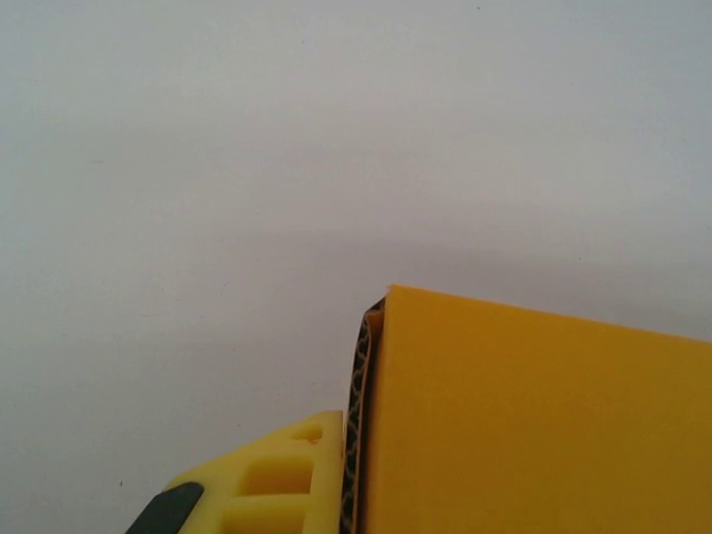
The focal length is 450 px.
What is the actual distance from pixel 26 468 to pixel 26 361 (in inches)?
1.33

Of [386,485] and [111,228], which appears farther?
[111,228]

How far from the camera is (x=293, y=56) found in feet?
0.78

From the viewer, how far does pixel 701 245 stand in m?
0.20

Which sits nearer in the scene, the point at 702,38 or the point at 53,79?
the point at 53,79

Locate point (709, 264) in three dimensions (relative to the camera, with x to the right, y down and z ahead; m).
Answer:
(0.155, -0.001, 0.195)

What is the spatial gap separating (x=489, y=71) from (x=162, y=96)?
0.17 meters

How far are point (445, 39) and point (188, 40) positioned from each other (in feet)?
0.47

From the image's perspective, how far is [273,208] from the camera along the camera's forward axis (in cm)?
18.6

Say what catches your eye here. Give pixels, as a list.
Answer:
- paper box (542, 430)

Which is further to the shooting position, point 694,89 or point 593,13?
point 593,13

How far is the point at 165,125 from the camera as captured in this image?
0.20 metres

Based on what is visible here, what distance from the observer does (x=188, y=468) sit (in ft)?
0.44

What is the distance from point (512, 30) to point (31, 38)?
265mm

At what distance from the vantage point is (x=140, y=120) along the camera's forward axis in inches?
7.99

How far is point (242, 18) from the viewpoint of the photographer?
0.817 ft

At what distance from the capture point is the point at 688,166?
22.7cm

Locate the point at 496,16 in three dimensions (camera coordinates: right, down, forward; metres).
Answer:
(0.087, -0.156, 0.278)
